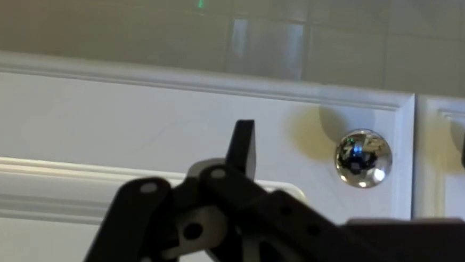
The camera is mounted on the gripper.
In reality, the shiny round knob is 1.2 inches wide.
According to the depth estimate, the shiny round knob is 8.7 inches from the camera.
